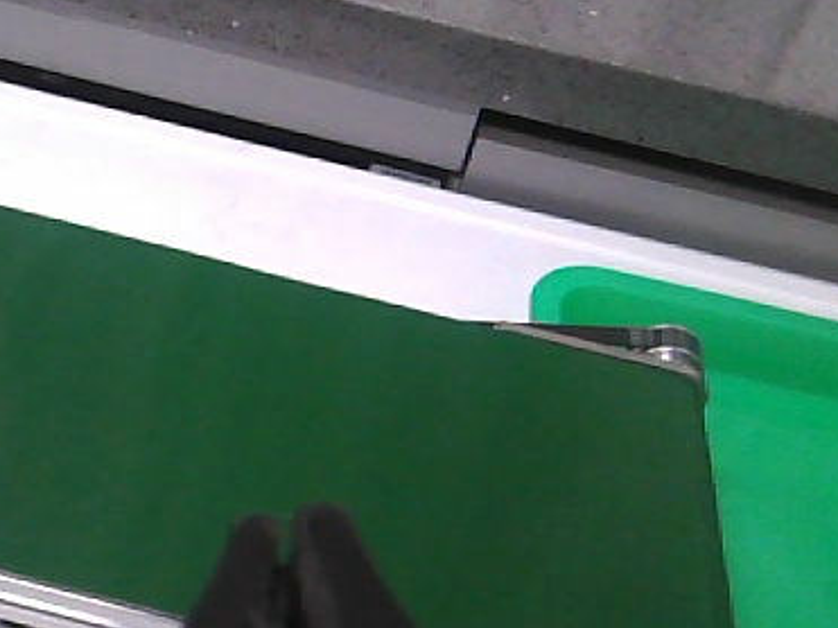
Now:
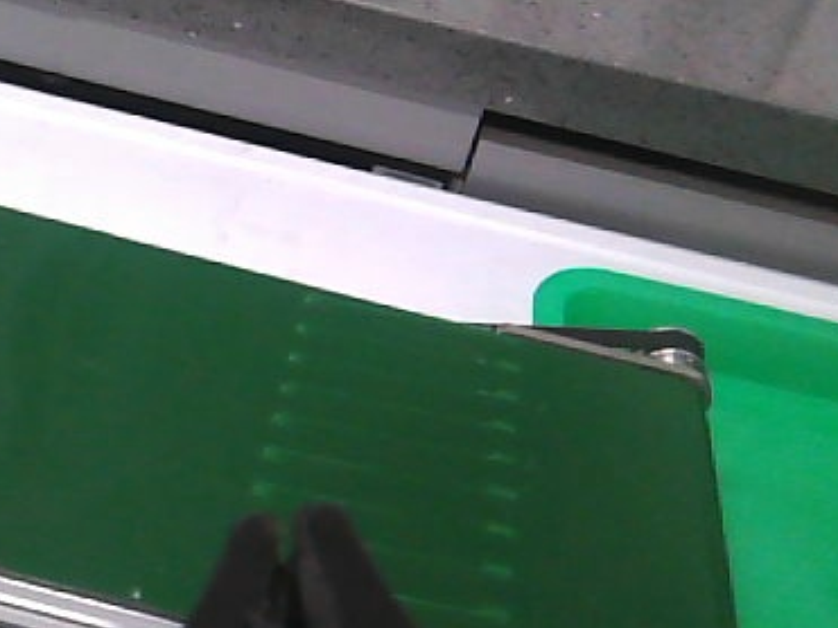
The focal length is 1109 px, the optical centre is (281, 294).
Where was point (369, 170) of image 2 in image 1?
[367, 169]
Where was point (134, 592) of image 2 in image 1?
[138, 592]
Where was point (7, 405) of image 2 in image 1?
[8, 404]
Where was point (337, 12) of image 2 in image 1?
[336, 11]
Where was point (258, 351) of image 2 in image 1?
[258, 350]
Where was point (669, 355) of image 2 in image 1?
[666, 353]
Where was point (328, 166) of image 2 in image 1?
[327, 164]
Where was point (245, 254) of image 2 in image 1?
[244, 252]
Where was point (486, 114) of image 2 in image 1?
[484, 112]
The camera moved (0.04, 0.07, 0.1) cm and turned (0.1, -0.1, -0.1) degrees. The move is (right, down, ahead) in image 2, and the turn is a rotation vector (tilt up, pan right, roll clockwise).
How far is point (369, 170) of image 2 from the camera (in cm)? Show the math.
Same point in image 1: (367, 169)
Lens distortion: small
With the camera's turn undone = (367, 169) rotated by (-0.1, 0.1, 0.1) degrees = (369, 171)
Shift in y = 171 - 170 = 1 px, too small to triangulate
Estimated depth ~ 59.6 cm
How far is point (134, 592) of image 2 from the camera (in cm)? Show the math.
Same point in image 1: (138, 592)
Lens distortion: small
With the camera's turn undone = (138, 592) rotated by (-0.1, 0.1, 0.1) degrees = (139, 594)
Shift in x = 139 - 134 = 5 px, too small to triangulate
Estimated depth ~ 30.0 cm
